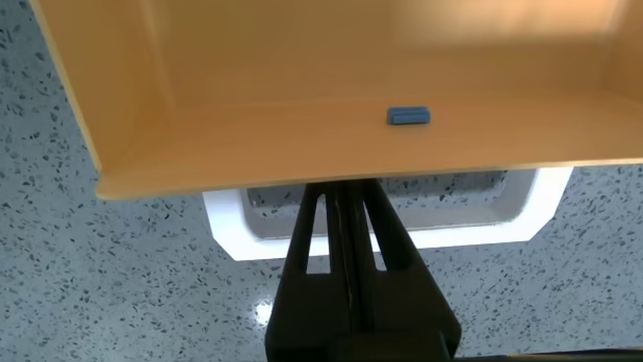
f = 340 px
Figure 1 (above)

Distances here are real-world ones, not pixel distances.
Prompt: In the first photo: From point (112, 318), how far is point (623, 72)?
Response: 278 millimeters

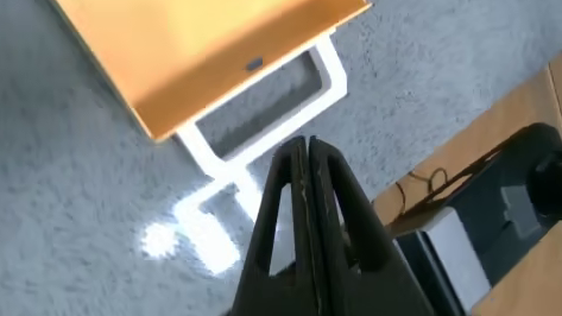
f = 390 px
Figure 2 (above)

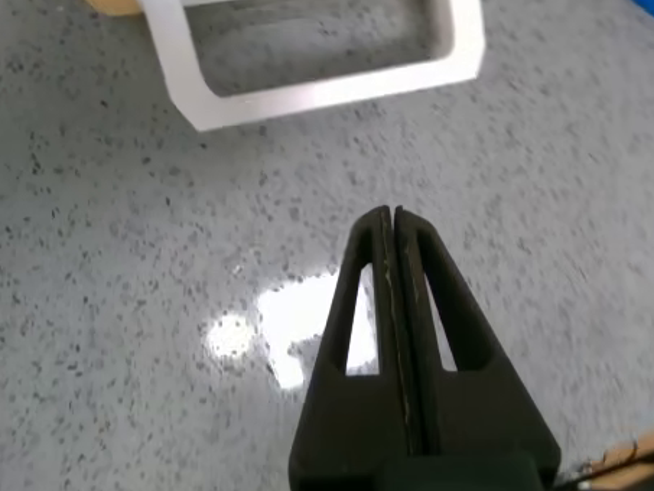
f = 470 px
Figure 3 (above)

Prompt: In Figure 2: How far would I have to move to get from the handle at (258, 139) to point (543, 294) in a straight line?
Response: 2200 millimeters

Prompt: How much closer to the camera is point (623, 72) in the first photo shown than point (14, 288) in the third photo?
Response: 106 millimeters

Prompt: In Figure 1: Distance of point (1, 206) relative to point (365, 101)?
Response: 181 millimeters

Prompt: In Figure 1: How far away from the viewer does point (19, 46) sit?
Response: 127 millimeters

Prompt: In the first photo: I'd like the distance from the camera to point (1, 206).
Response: 158 millimeters

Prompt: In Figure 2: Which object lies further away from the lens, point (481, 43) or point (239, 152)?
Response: Point (481, 43)

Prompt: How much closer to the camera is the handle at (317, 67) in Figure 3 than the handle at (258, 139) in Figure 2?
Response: 63 millimeters

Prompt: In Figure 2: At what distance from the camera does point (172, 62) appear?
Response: 300 millimeters

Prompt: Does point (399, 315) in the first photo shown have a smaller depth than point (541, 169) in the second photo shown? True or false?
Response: True

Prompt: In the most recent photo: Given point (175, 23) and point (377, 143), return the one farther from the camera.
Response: Point (377, 143)

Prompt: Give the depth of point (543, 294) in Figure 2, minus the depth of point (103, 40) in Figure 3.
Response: 1691 millimeters

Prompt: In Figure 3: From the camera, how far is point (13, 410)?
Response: 242 millimeters

